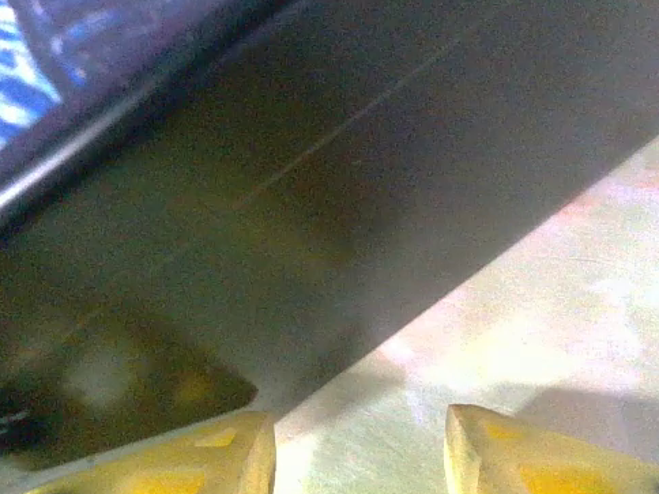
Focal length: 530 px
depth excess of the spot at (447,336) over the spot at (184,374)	29 mm
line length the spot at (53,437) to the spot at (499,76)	73 mm
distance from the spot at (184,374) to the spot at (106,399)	10 mm
